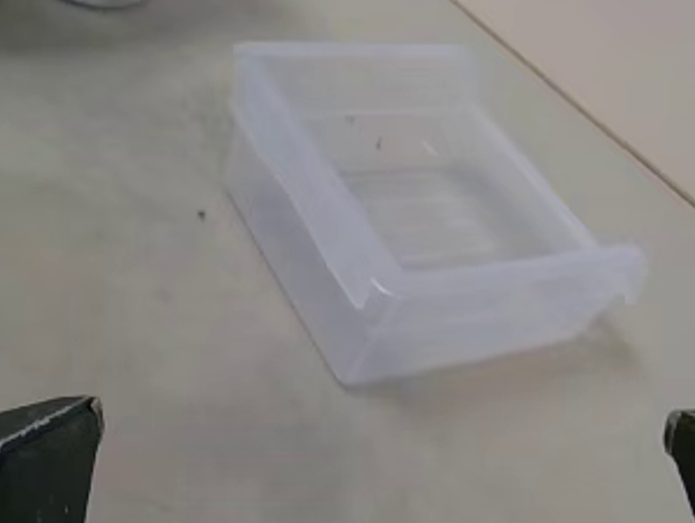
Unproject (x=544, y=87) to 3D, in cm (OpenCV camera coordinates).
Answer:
(8.6, -7.5, 41.2)

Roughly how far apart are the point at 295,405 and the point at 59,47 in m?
0.161

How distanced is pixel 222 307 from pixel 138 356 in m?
0.032

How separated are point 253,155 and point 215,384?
0.076 m

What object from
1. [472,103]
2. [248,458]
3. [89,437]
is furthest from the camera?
[472,103]

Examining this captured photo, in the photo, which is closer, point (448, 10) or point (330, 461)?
point (330, 461)

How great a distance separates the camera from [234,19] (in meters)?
0.373

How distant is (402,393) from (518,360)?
0.046 meters

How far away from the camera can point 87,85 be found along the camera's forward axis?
31.1 centimetres

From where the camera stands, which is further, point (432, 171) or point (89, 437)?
point (432, 171)

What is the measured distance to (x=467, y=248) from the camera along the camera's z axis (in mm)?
310

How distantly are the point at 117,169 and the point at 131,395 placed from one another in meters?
0.088

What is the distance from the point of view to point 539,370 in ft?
0.926

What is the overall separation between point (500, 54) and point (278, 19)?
0.340ft

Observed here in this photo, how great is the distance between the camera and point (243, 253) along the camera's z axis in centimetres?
27.7

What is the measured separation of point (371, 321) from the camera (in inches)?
9.32

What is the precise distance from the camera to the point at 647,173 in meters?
0.386

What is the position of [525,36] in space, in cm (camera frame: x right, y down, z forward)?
(8.3, -10.4, 44.1)

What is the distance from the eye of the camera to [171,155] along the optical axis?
30.0 centimetres

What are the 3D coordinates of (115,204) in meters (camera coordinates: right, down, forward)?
(-0.069, -0.017, 0.274)

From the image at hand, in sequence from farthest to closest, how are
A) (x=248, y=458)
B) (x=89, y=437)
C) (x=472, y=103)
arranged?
1. (x=472, y=103)
2. (x=248, y=458)
3. (x=89, y=437)

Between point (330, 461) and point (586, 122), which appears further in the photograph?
point (586, 122)

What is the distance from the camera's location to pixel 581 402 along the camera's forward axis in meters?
0.276
